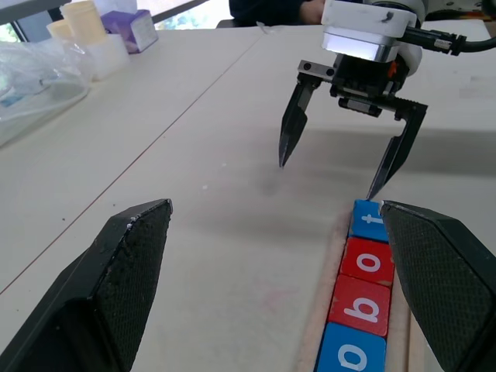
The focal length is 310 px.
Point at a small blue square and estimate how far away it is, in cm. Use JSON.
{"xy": [367, 225], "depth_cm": 22.0}
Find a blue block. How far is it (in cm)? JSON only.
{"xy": [360, 349], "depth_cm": 15.9}
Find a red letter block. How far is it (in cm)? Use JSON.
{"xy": [360, 302], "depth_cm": 17.8}
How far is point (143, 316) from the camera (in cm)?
7.7
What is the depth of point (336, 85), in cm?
22.9
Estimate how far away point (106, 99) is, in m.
0.461
